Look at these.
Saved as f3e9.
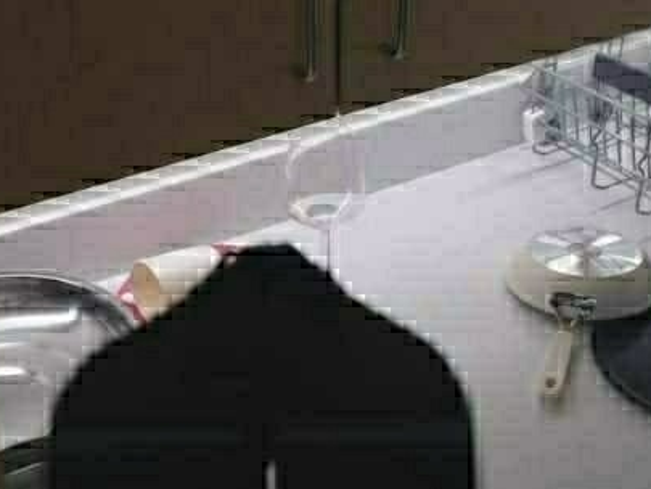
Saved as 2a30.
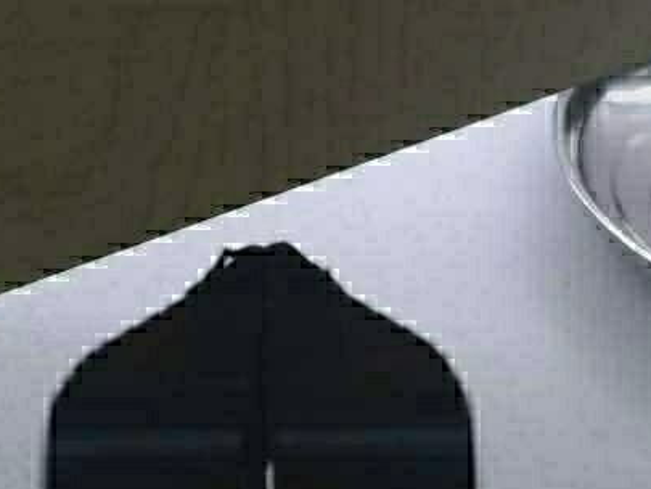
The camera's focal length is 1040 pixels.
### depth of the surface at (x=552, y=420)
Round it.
65 centimetres

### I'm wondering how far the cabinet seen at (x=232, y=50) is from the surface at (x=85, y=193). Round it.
6 centimetres

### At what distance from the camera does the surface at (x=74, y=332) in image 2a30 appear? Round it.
67 centimetres

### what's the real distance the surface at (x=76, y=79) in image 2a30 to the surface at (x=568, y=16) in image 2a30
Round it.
18 centimetres

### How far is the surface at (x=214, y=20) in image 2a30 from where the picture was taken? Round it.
29 centimetres

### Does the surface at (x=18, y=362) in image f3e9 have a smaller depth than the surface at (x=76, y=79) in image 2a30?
no

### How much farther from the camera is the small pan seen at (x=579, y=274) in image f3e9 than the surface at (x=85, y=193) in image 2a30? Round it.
75 centimetres

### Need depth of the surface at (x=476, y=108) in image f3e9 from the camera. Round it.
124 centimetres

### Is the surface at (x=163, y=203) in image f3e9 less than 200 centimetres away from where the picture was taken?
yes

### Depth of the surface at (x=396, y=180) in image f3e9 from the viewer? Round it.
124 centimetres

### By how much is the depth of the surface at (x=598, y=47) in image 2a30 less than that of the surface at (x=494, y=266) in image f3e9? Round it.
73 centimetres

